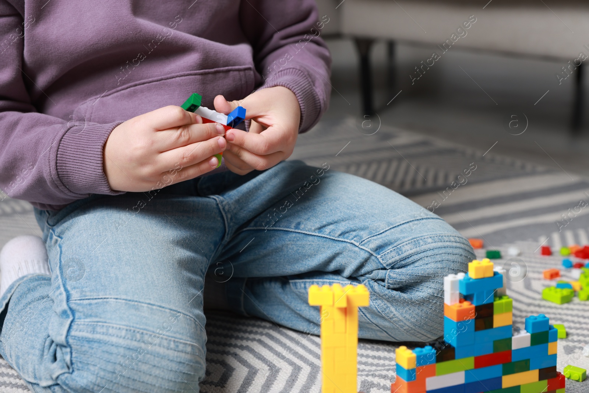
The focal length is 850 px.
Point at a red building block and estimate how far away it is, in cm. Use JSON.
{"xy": [492, 359], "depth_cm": 59.9}
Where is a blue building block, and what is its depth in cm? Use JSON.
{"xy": [480, 284], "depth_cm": 58.0}
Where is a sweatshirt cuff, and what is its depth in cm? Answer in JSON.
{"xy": [84, 159], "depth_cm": 67.4}
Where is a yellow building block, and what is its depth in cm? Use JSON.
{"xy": [520, 378], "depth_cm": 61.0}
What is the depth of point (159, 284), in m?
0.671
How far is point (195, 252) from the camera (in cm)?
73.2
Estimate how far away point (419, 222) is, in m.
0.769
